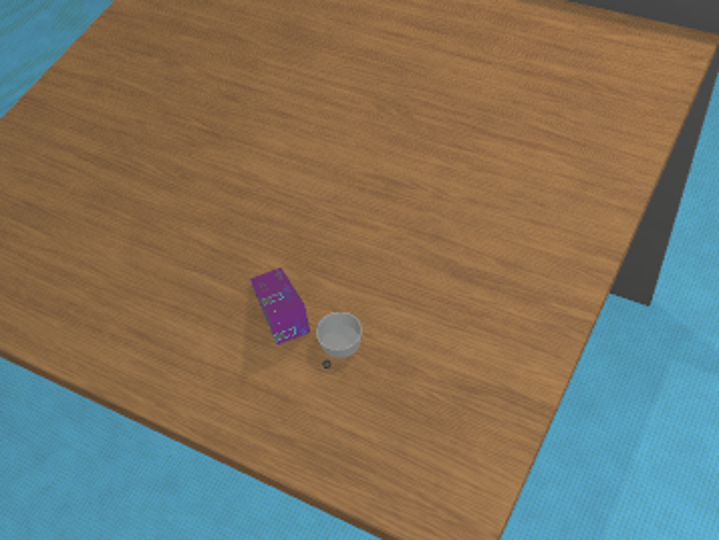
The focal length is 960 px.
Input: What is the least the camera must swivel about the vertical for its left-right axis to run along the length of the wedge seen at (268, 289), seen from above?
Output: 68°
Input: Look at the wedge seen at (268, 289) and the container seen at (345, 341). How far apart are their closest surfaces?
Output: 13mm
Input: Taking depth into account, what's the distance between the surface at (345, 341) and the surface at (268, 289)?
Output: 122mm
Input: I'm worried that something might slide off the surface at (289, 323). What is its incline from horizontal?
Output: 89°
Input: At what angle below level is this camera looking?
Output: 53°
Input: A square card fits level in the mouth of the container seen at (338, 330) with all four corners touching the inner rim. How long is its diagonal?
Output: 54mm
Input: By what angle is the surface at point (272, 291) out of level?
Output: 28°
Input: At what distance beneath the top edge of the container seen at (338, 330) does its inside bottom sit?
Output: 23mm
